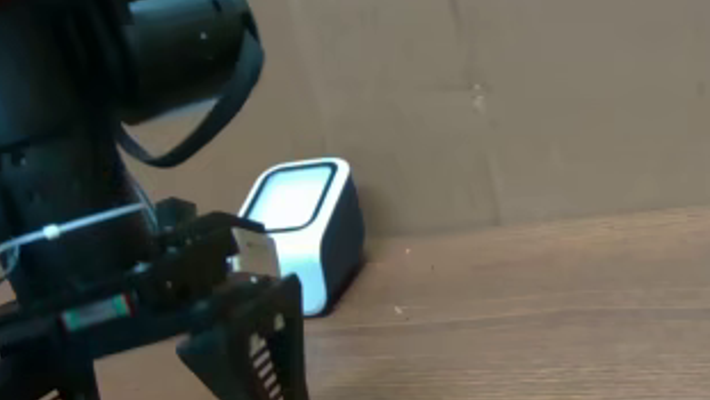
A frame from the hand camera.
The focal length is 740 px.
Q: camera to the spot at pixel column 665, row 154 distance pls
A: About 0.570 meters.
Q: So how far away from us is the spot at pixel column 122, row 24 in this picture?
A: About 0.293 meters.
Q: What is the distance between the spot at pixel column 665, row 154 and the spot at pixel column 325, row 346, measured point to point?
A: About 0.307 meters.
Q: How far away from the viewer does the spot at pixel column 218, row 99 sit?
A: About 0.333 meters.
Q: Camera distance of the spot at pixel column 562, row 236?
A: About 0.590 meters.
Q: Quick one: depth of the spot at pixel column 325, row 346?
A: About 0.533 meters.
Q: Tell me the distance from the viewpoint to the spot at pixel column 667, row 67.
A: About 0.544 meters.
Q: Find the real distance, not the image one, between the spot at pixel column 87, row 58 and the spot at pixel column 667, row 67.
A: About 0.421 meters.
